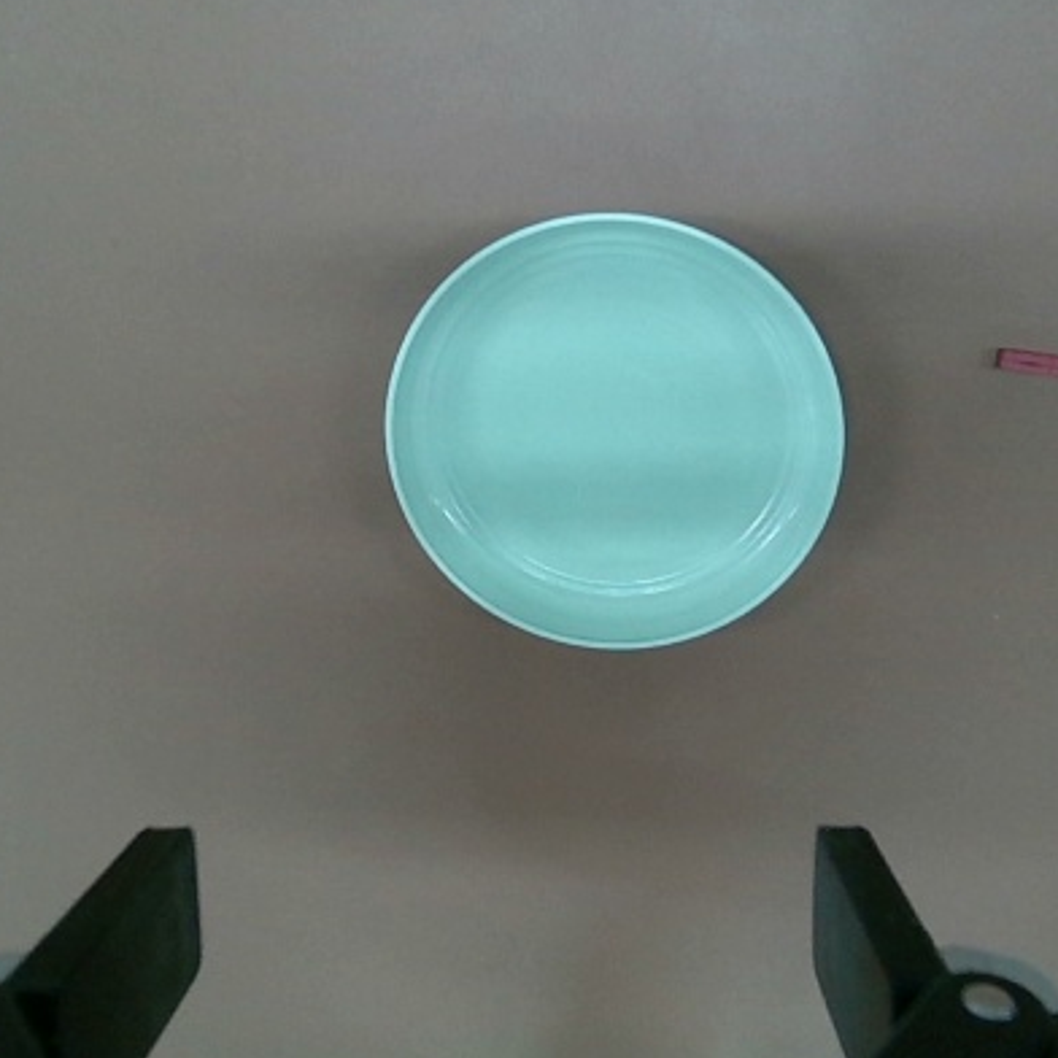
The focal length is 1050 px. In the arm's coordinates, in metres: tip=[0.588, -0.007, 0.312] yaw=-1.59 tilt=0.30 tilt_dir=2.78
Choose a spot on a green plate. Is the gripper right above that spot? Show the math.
Green plate: at (616, 403)
Spot straight below the gripper: (622, 338)
Error right in the picture ≈ -0.002 m
Error up in the picture ≈ -0.029 m
Picture right, in the arm's axes = (cos(yaw), sin(yaw)) = (cos(-1.59), sin(-1.59)) = (-0.019, -1.000)
Picture up, in the arm's axes = (-sin(yaw), cos(yaw)) = (1.000, -0.019)
Move = error right × picture right + error up × picture up = -0.002 × (-0.019, -1.000) + (-0.029) × (1.000, -0.019) = (-0.029, 0.003) m
Goal = tip + move = (0.588, -0.007) + (-0.029, 0.003) = (0.559, -0.004) m
Distance to move = √((-0.029)² + 0.003²) = 0.029 m
Lined up (within 0.02 m)? 0.029 ≥ 0.02, so no
